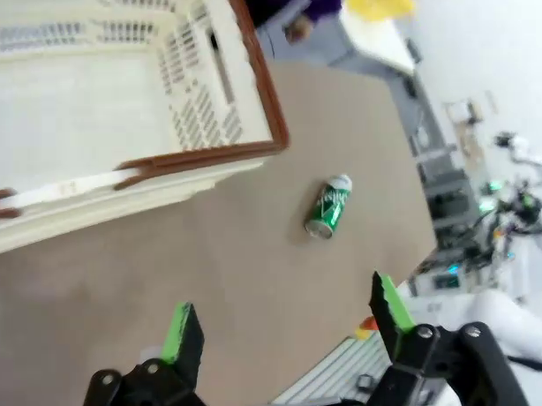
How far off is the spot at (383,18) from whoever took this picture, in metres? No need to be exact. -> ~1.09 metres
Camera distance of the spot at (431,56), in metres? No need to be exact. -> ~3.42 metres
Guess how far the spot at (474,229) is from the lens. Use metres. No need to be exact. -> ~2.13 metres
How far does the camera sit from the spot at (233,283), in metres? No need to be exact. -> ~0.45 metres
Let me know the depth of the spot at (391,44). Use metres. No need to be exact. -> ~1.18 metres
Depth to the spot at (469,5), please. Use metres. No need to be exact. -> ~2.74 metres
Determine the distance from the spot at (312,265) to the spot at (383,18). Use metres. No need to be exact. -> ~1.08 metres
